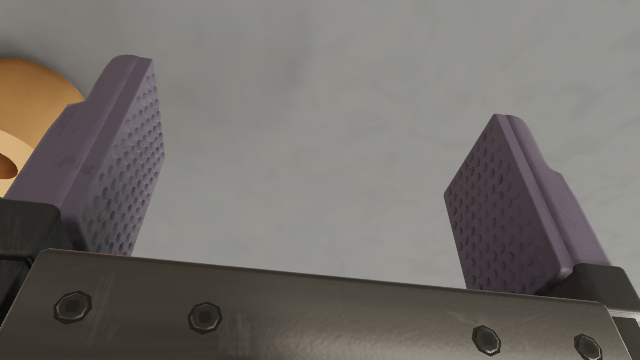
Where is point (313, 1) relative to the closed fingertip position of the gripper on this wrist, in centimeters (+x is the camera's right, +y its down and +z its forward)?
(-0.4, -8.8, 11.0)

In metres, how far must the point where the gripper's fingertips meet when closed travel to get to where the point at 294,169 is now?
0.216

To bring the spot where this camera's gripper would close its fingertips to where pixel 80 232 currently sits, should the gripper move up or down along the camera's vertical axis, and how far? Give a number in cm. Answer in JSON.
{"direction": "down", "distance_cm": 2.3}

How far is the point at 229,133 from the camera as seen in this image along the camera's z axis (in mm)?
316

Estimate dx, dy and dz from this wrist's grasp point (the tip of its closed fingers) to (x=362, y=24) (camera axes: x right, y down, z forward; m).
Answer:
(0.025, -0.078, 0.120)

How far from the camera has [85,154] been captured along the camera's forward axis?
8.4 centimetres

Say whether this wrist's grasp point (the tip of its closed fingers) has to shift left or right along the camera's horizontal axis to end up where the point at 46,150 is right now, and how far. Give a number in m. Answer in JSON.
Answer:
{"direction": "left", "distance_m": 0.054}

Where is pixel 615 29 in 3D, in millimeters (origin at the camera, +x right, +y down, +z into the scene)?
(175, -89, 252)

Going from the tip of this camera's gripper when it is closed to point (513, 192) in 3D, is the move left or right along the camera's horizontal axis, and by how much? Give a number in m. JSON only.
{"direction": "right", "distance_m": 0.049}

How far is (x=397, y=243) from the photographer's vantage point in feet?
1.399

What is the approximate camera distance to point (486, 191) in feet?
0.400

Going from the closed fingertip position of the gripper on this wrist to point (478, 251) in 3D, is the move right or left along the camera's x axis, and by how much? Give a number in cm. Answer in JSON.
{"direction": "right", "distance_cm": 4.5}

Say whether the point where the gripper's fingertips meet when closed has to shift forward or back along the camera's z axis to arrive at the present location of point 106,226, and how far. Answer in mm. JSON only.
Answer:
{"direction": "back", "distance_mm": 41}

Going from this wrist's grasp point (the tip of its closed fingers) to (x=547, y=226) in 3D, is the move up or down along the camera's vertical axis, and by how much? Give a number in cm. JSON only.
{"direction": "down", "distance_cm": 2.4}

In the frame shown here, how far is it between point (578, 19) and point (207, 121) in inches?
9.64

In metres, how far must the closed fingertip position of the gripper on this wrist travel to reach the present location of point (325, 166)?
0.212

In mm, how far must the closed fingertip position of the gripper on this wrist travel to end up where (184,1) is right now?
160

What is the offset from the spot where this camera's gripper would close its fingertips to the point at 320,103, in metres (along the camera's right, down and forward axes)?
(0.000, -0.040, 0.164)

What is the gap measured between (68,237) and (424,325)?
0.066 metres

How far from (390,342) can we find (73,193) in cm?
6.2
